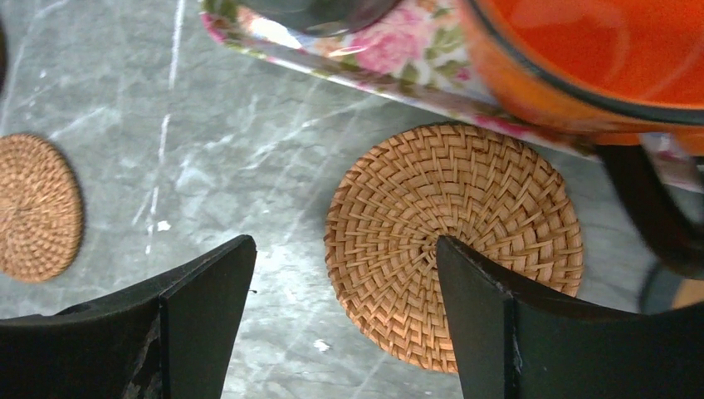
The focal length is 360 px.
Left or right of the gripper: the tan woven coaster at pixel (465, 195)? Tell me briefly.
=> Right, that's it.
Looking at this frame, how far are the fingertips from the orange cup at pixel (580, 66)? A rough figure will do. Tell me briefly.
=> About 11 centimeters.
